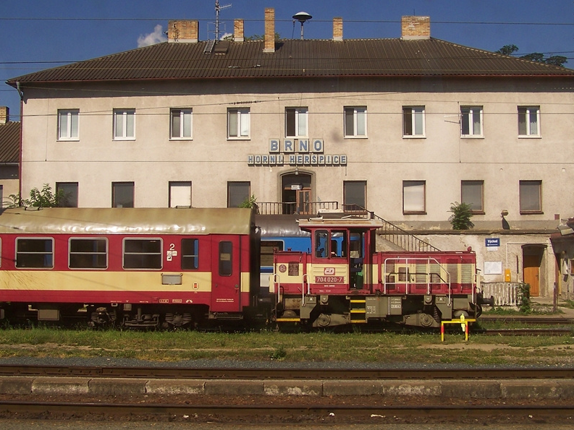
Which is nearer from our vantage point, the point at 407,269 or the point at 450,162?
the point at 407,269

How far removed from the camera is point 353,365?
12826 mm

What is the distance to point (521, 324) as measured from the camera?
20.1 meters

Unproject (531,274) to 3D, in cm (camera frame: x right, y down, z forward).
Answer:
(1188, 291, 2960)

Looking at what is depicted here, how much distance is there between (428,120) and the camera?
30.2m

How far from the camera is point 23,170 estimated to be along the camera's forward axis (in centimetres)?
3067

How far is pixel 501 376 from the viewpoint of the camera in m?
11.6

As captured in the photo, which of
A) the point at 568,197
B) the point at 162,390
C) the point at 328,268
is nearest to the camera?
the point at 162,390

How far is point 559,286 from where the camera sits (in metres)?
28.7

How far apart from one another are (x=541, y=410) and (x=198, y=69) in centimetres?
2505

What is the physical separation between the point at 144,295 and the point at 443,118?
1864cm

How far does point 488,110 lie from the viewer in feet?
99.2

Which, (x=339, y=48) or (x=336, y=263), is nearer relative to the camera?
(x=336, y=263)

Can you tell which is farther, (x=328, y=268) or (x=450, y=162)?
(x=450, y=162)

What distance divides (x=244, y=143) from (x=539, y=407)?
2274 centimetres

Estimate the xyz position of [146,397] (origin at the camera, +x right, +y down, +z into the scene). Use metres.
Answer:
(-2.37, 3.09, 10.38)

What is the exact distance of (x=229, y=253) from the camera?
17.7m

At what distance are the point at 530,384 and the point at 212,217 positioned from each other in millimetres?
10437

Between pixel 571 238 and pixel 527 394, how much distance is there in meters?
19.2

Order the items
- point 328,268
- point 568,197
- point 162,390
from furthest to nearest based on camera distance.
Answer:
1. point 568,197
2. point 328,268
3. point 162,390

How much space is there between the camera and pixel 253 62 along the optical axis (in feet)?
103

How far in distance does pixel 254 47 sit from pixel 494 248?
1686 centimetres

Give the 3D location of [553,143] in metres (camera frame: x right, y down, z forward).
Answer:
(13.25, -3.57, 30.13)
